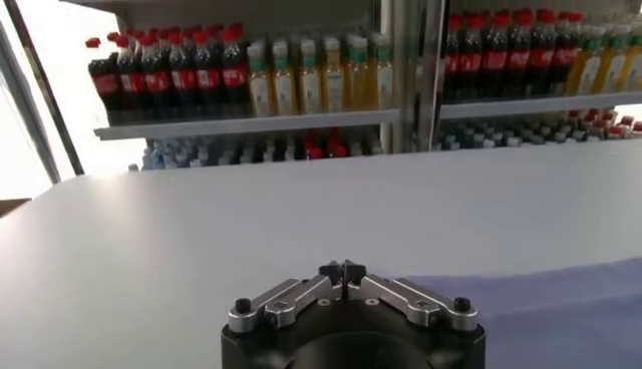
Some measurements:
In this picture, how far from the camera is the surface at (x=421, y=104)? 876 mm.
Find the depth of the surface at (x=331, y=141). 1087 mm.
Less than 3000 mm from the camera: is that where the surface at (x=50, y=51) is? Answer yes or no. Yes.
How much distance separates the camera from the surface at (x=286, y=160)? 1063 mm.
